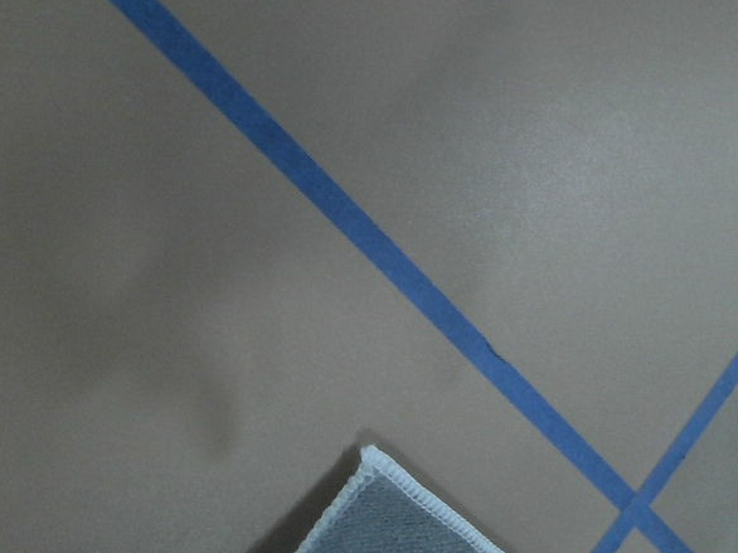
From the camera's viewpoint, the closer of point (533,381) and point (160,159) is point (160,159).
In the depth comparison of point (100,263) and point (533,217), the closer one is point (100,263).
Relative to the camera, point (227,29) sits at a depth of 17.8 centimetres.
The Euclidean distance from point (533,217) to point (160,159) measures 12.9 centimetres.
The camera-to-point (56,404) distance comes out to 17.2 centimetres.
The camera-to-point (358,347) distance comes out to 19.8 centimetres.
